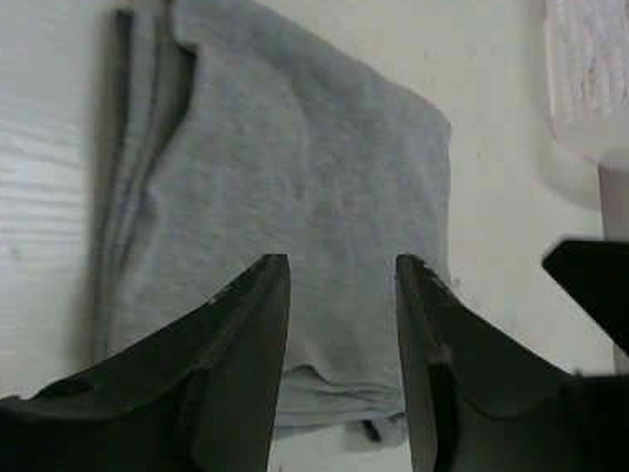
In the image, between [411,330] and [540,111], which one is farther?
[540,111]

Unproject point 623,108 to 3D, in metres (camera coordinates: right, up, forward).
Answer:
(0.285, 0.118, 0.569)

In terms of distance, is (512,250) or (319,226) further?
(512,250)

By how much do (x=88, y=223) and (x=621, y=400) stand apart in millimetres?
222

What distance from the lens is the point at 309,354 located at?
0.278 metres

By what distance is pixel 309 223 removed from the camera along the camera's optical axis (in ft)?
0.995

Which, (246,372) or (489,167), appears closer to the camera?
(246,372)

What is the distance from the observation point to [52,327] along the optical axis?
8.68 inches

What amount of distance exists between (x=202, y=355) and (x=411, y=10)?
15.15 inches

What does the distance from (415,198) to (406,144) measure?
3.1 centimetres

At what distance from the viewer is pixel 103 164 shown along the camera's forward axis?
239mm

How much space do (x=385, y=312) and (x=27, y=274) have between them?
17.8 cm

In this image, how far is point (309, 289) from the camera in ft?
0.966

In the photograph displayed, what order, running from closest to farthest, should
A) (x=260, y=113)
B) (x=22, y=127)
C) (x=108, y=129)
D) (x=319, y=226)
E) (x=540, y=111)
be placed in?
(x=22, y=127), (x=108, y=129), (x=260, y=113), (x=319, y=226), (x=540, y=111)

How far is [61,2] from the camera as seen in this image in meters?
0.229

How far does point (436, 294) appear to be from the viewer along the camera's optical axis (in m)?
0.113

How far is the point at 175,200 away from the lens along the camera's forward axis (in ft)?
0.812

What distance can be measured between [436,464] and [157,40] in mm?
212

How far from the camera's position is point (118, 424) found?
0.177 feet

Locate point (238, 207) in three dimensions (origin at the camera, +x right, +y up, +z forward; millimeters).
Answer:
(-31, 12, 272)

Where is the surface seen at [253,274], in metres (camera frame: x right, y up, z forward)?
(-0.012, -0.008, 0.130)

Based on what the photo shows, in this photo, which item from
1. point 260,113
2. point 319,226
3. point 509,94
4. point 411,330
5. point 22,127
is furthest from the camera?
point 509,94

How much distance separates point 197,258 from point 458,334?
0.181 metres
